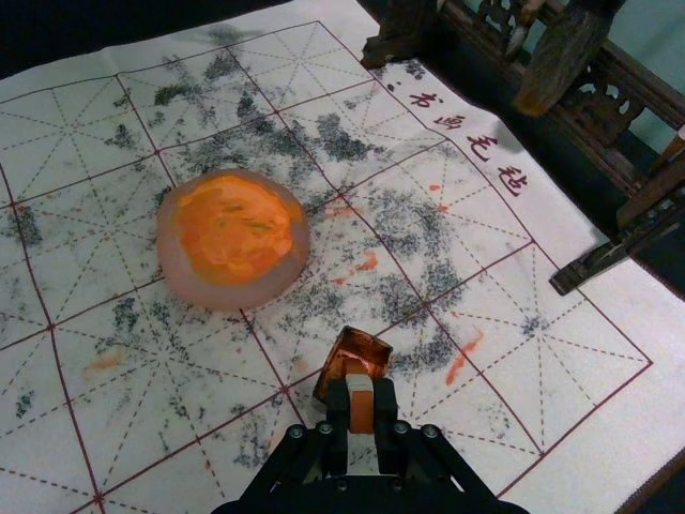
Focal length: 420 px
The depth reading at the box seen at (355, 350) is 20 cm.
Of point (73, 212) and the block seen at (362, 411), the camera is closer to the block seen at (362, 411).
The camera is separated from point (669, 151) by 22 cm.
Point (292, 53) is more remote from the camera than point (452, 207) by 9 cm.
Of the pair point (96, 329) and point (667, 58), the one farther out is point (667, 58).
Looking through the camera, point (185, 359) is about 23 cm away.
